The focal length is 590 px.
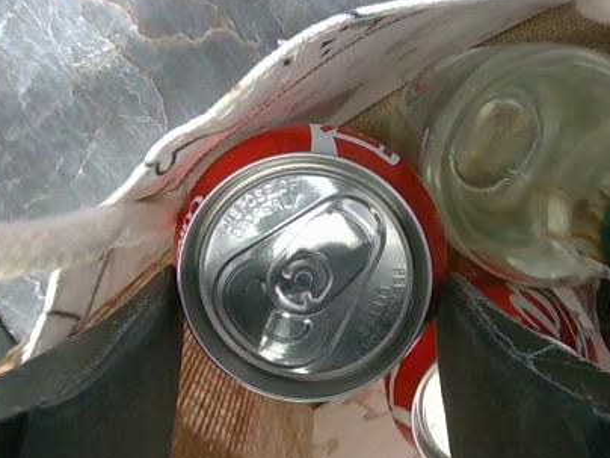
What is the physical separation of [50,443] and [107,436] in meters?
0.018

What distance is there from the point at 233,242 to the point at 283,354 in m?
0.028

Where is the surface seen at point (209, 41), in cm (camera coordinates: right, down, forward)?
(-4.1, -8.0, 25.3)

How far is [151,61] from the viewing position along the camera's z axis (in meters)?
0.257

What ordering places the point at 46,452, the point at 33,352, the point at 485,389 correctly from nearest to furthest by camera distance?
the point at 46,452, the point at 485,389, the point at 33,352

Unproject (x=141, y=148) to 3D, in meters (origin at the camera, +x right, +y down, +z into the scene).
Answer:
(-0.074, -0.036, 0.269)

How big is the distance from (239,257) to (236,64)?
14.5 centimetres

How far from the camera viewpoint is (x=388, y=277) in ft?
0.438

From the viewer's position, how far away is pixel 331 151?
5.07 inches

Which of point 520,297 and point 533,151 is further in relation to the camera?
point 520,297

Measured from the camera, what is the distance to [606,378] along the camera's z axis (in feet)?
0.265

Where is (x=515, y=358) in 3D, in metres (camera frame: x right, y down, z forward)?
(0.032, 0.020, 0.089)

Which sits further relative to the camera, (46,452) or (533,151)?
(533,151)

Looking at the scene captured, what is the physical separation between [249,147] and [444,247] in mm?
50

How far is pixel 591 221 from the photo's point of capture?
0.336ft

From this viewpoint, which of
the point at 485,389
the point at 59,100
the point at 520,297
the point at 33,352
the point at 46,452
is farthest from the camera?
the point at 59,100

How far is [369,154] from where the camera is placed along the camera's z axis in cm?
13.1

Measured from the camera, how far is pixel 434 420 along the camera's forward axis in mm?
169

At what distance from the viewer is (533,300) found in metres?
0.166

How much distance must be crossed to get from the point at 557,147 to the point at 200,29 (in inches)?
6.90

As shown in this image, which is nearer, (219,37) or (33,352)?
(33,352)

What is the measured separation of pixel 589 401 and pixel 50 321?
10.7 centimetres

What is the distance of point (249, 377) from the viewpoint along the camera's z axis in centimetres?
13.7
